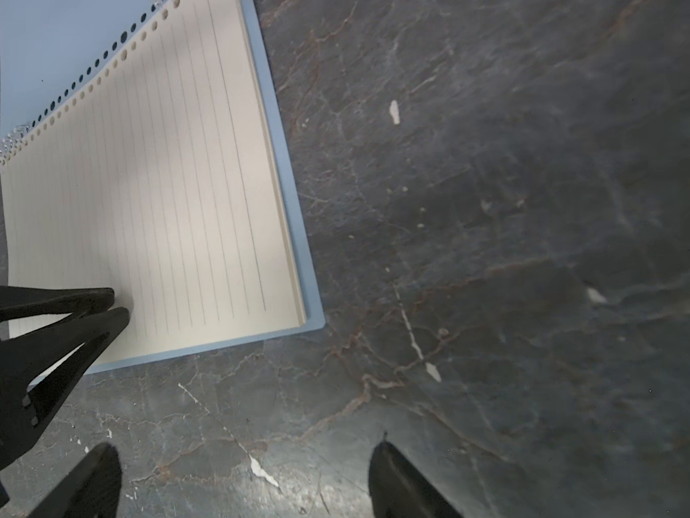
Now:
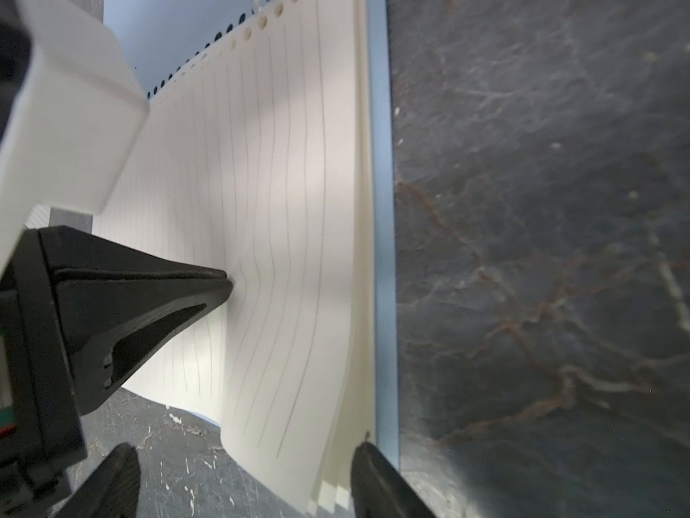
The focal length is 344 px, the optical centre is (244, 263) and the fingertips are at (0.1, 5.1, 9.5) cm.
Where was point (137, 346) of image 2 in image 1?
[54, 386]
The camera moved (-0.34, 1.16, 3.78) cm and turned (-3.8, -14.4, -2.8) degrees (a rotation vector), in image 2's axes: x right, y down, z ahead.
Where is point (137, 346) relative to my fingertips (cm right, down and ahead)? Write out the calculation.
In image 1: (54, 386)
Lens distortion: small
Without the rotation = (54, 386) rotated by (3.8, 14.4, 2.8) degrees = (153, 344)
Disparity in x = 153 − 137 = 16 px
Pixels from centre = 153 − 244 = -91 px
Depth = (focal length × move right − pixels from centre × move ahead) / disparity = (344 × (-0.34) − (-91) × 3.78) / 16 = (-116.96 − (-343.98)) / 16 = 227.02 / 16 = 14.2 cm
Right of the camera ≈ -4.4 cm
Down from the camera ≈ 3.2 cm
From the fingertips = (right, down, depth) − fingertips = (-4.4, 3.2, 14.2) − (0.1, 5.1, 9.5) = (-4.5, -1.9, 4.7) cm
Between the fingers? no
